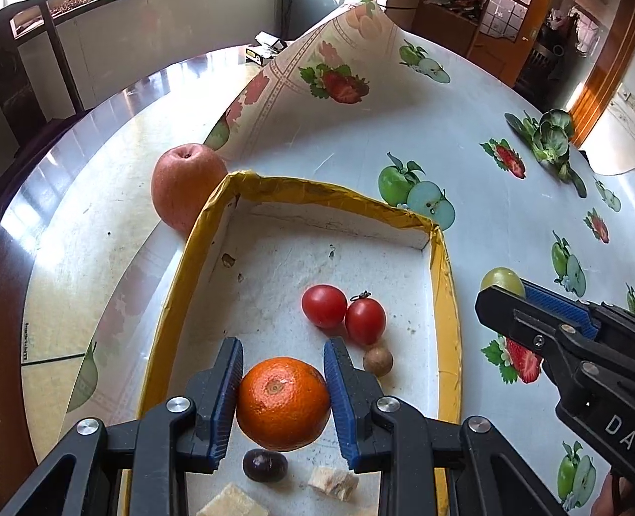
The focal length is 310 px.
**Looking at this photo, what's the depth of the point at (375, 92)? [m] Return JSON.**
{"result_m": 0.355}

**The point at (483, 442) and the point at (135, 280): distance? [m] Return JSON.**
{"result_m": 0.241}

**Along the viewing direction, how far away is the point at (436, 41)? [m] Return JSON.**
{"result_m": 1.560}

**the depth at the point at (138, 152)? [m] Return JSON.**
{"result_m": 0.337}

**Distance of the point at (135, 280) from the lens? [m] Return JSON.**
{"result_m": 0.212}

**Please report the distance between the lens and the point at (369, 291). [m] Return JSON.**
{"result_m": 0.248}

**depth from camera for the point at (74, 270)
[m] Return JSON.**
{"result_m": 0.240}

